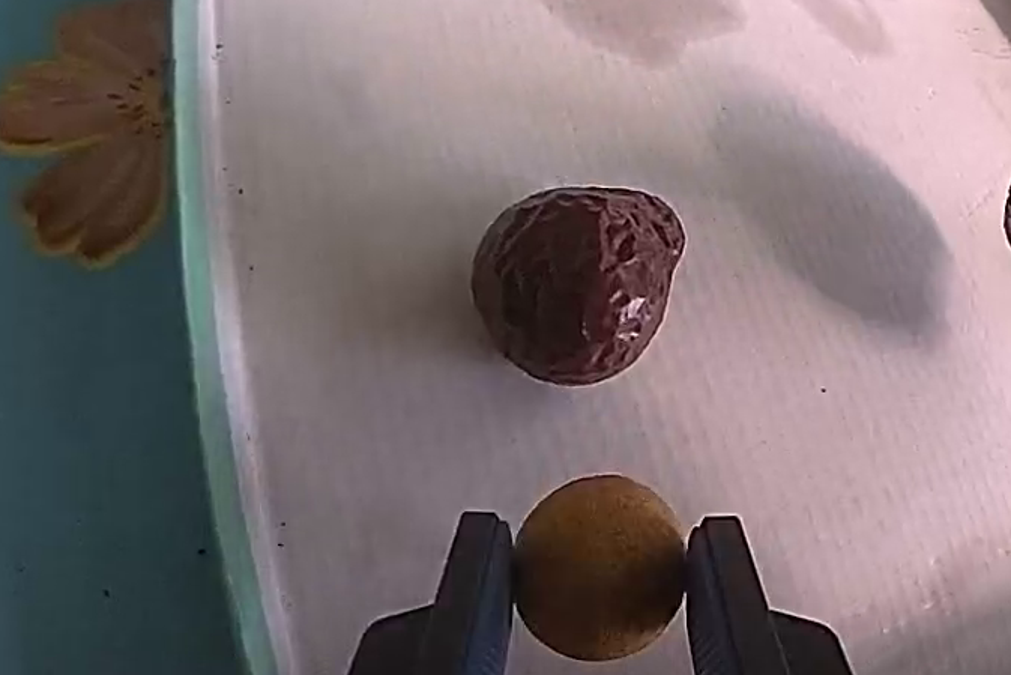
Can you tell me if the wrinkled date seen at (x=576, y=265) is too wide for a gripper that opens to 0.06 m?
no
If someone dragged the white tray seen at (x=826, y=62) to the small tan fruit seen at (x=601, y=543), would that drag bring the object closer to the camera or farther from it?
closer
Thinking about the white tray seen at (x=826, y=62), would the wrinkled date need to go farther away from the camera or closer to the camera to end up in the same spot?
farther
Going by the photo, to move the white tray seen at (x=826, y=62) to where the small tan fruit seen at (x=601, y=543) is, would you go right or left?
left
